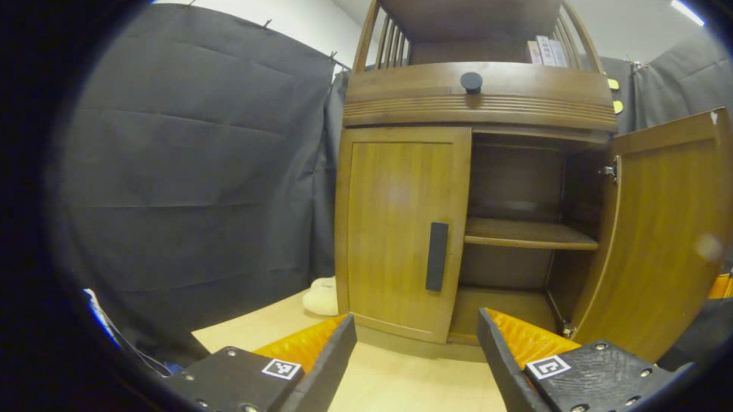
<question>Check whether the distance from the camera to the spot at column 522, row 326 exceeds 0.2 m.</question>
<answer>No.</answer>
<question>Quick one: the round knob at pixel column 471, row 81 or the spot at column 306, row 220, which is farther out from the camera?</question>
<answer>spot at column 306, row 220</answer>
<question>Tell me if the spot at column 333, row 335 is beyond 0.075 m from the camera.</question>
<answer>Yes.</answer>
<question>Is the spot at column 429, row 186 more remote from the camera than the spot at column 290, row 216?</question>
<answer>No.</answer>
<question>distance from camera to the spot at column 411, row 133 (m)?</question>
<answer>0.392</answer>
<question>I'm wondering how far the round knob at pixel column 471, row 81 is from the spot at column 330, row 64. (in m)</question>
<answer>1.295</answer>
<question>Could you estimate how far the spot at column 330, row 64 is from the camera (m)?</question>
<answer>1.259</answer>
